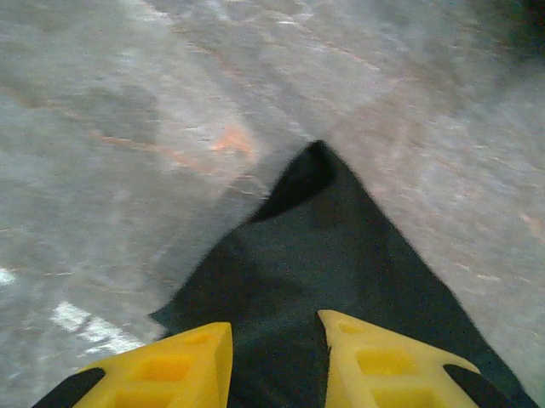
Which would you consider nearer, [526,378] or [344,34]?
[344,34]

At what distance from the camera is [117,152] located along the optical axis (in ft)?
0.401

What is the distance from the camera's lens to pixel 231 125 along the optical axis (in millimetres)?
137

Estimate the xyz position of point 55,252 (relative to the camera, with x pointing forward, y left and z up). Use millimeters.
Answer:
(121, 78, -17)

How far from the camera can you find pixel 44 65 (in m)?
0.108

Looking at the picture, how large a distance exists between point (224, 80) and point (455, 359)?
11.7 cm

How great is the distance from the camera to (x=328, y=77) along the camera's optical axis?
0.150m

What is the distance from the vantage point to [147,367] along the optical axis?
0.070 metres

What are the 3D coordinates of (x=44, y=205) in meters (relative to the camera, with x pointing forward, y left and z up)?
(0.117, 0.079, 0.000)

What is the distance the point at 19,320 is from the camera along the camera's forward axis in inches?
4.79

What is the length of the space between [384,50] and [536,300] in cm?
25.1

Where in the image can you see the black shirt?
(341, 255)

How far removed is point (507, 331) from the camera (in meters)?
0.263

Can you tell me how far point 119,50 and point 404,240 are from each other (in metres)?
0.169

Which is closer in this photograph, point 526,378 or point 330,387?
point 330,387

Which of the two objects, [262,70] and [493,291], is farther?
[493,291]

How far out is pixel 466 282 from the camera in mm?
227
